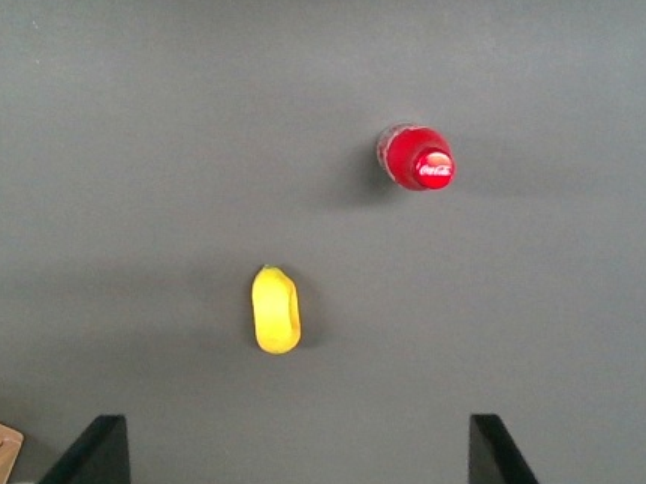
Point [561, 143] has a depth from the camera of 57 cm.
Relative to the camera, point [126, 373] sits at a depth of 63 cm.
The camera sees point [314, 157] at a depth of 57 cm.
The distance between the lens and point [505, 367] is 64 cm.
Point [126, 373] lies at a distance from point [314, 157] of about 30 cm.
